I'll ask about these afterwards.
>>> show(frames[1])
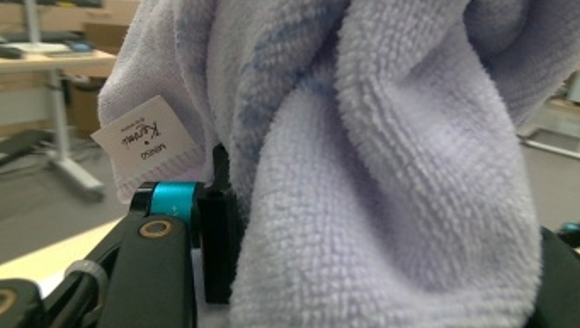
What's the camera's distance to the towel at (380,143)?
approximately 6 centimetres
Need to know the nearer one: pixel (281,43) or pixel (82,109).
pixel (281,43)
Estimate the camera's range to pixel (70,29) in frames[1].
approximately 207 centimetres
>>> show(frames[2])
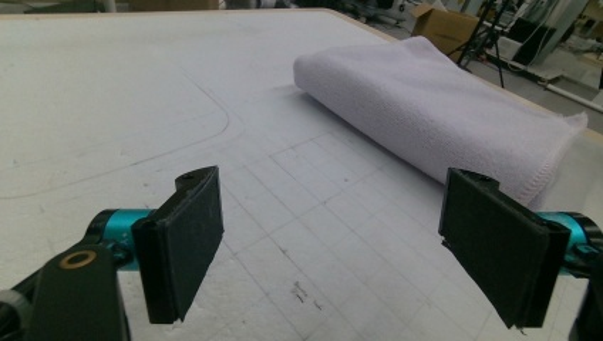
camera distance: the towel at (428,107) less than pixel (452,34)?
yes
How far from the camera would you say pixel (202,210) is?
approximately 8 centimetres
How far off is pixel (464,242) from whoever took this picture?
approximately 8 centimetres
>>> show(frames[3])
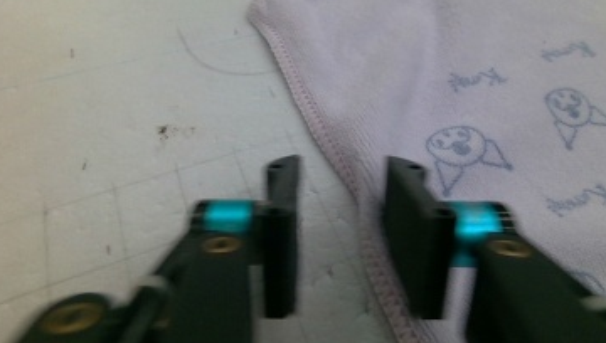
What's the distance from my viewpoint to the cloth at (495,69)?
approximately 16 centimetres
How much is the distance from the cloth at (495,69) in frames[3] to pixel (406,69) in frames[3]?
approximately 4 centimetres
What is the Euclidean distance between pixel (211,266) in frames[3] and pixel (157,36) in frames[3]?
approximately 13 centimetres
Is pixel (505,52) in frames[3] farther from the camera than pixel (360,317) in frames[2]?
yes
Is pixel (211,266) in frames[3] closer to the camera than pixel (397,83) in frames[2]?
yes
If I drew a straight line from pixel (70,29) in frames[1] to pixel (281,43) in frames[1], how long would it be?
approximately 249 centimetres
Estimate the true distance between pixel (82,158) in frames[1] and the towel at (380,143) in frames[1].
approximately 222 centimetres
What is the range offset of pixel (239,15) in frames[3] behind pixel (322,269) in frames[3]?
approximately 6 centimetres
